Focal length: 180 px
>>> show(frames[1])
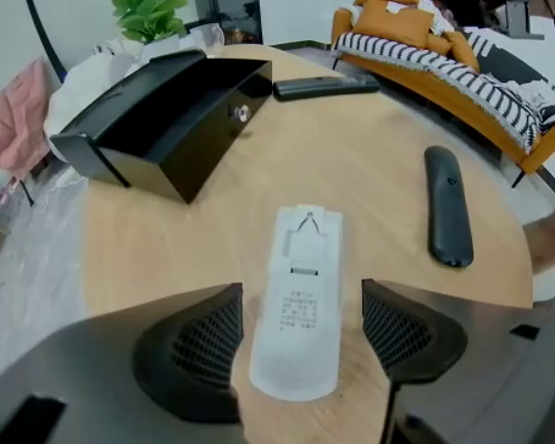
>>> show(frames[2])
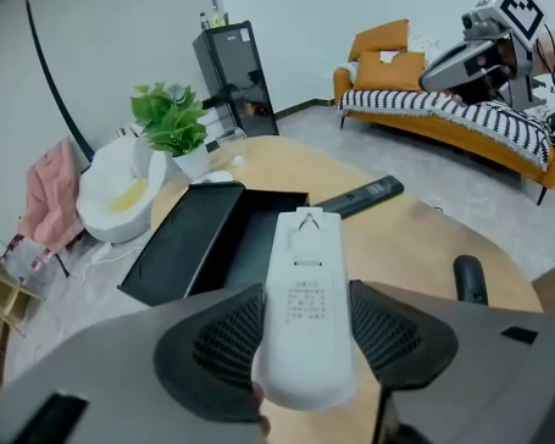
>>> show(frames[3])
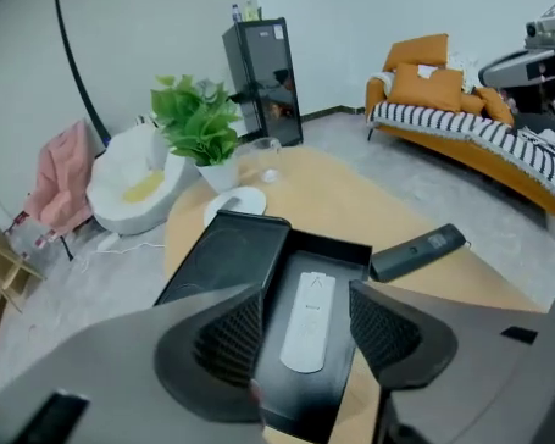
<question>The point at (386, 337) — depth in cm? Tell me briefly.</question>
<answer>That's 6.4 cm.</answer>
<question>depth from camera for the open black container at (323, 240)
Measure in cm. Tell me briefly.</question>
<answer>I'd say 27.4 cm.</answer>
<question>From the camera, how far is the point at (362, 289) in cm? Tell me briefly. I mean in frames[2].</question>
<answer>Somewhere near 8.4 cm.</answer>
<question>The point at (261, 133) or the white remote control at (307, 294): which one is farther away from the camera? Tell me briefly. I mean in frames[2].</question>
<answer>Looks like the point at (261, 133).</answer>
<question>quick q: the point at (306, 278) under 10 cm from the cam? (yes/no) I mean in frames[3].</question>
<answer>no</answer>
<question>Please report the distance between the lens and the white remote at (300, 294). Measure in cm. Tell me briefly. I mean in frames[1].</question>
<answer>I'd estimate 9.5 cm.</answer>
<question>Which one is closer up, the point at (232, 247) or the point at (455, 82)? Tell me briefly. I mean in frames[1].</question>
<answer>The point at (232, 247) is the nearer one.</answer>
